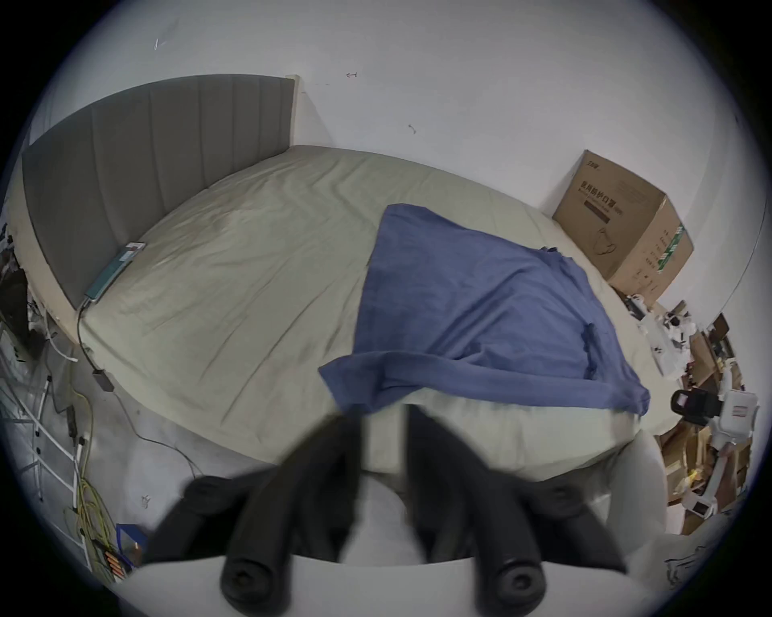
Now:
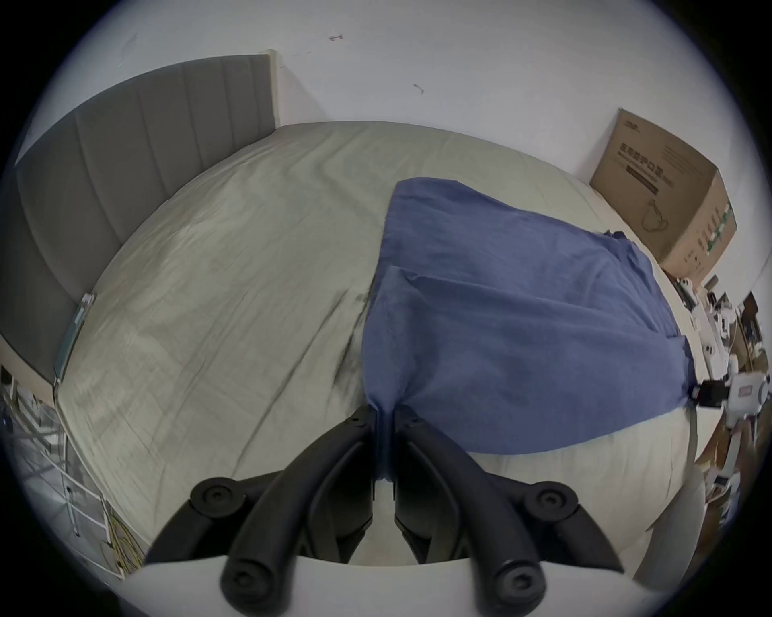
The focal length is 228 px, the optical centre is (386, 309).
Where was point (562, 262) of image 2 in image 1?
[492, 261]
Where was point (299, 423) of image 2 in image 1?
[330, 306]
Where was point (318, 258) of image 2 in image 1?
[339, 241]
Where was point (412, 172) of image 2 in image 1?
[398, 199]
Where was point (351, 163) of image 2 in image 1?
[356, 188]
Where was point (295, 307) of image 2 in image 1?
[328, 260]
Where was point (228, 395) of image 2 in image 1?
[288, 294]
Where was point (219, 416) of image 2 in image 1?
[281, 304]
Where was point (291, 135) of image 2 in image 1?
[305, 156]
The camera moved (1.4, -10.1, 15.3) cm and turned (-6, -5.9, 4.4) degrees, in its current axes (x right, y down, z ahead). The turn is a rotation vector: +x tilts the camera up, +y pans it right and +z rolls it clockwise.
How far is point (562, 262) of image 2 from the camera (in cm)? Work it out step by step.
Match in image 1: (492, 261)
Lens distortion: too large to triangulate
Estimated depth ≈ 24.9 cm
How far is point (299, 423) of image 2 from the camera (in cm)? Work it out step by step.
Match in image 1: (330, 306)
Lens distortion: too large to triangulate
Estimated depth ≈ 12.7 cm
